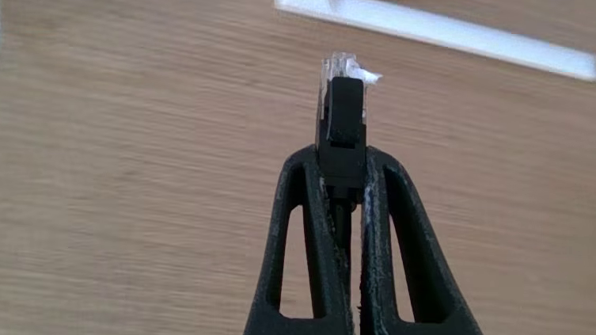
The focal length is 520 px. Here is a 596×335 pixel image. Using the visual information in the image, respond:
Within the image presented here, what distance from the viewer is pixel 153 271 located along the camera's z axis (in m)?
0.202

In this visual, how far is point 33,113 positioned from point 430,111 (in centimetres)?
17.9

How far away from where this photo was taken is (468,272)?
0.230 m

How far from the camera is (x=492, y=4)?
288 millimetres

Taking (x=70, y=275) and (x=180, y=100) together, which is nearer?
(x=70, y=275)

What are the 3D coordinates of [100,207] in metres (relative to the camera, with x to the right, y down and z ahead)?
(-0.079, 0.016, 0.206)

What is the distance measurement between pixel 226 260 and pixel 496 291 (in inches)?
4.76

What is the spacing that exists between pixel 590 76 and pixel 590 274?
108mm

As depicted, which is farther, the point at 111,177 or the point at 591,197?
the point at 591,197

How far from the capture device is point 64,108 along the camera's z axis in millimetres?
217

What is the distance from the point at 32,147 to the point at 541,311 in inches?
9.06

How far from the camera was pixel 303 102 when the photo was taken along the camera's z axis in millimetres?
243

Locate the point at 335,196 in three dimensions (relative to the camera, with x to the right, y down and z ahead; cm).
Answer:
(0.8, 0.6, 10.7)

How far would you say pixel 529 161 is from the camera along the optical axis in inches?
10.12

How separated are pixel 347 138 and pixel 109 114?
144 millimetres

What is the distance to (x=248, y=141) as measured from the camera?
0.753ft

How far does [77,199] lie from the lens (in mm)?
205

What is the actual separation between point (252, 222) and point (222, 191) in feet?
0.060

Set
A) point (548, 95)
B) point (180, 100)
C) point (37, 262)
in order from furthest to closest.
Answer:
point (548, 95) > point (180, 100) > point (37, 262)

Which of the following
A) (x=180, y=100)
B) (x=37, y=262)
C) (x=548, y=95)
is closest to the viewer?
(x=37, y=262)

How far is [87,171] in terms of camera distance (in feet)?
0.688

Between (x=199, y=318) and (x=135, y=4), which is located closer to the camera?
(x=199, y=318)

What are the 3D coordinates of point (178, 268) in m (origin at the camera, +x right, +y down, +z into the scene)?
(-0.048, 0.040, 0.204)
